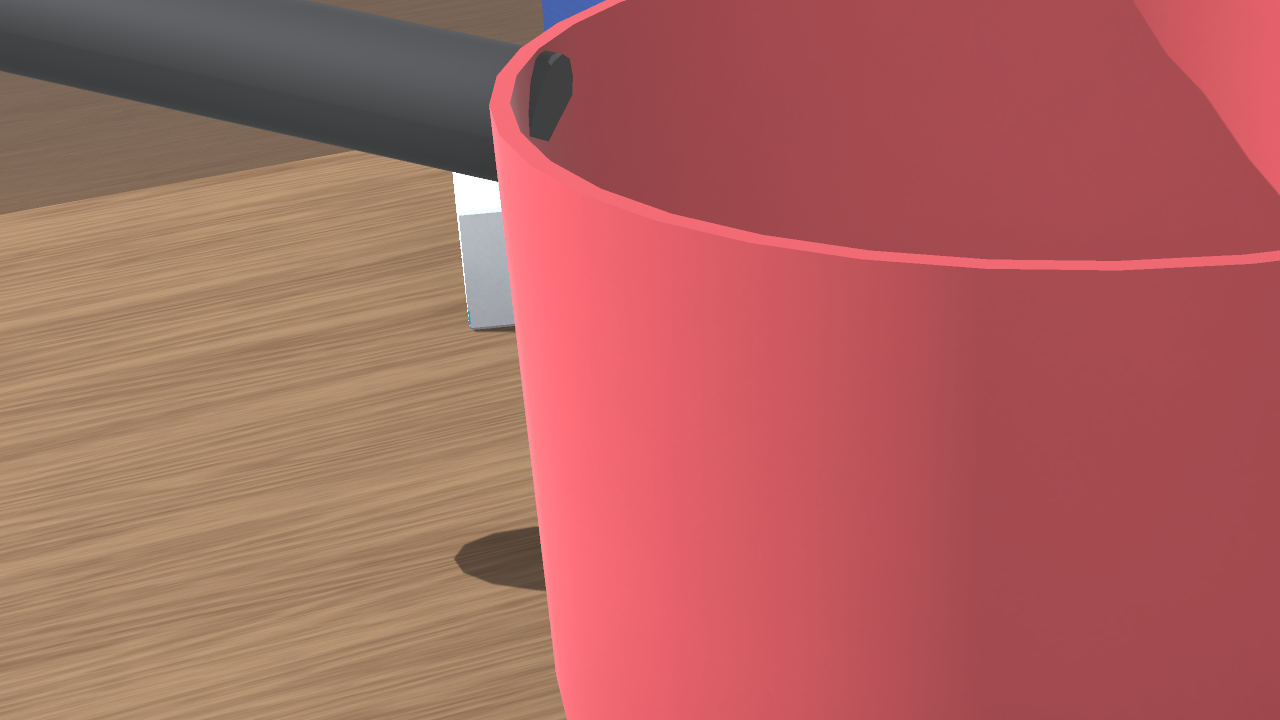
Hey, which is nearer the camera, the spot at pixel (1039,61) or the spot at pixel (1001,529)?
The spot at pixel (1001,529)
what is the distance from camera to the spot at pixel (234,459) minus the distance to the spot at pixel (1276,503)
Answer in millimeters.
182mm
Please tell me the depth of the spot at pixel (849,573) as seen from the camera. Answer in millimeters.
295mm
Tell me the distance between the spot at pixel (1001,529) and the spot at pixel (1183,293). Answer in millimeters.
37mm
